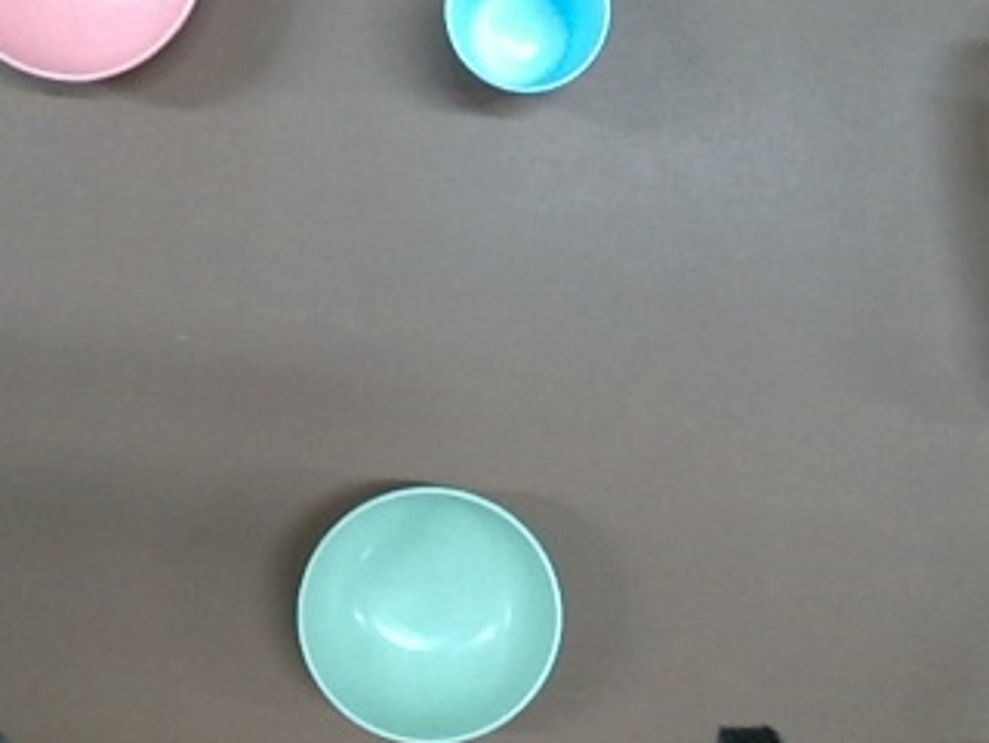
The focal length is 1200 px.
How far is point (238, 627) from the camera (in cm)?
66.2
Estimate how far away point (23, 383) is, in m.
0.652
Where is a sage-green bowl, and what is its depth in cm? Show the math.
Position in the image: (426, 618)
Edge pixels: (297, 618), (562, 618)
Apparent size = 562 - 297 = 265 px
True size ≈ 14.0 cm
Depth = focal length × true size / apparent size = 1200 × 14.0 / 265 = 63.4 cm
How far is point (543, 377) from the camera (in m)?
0.651
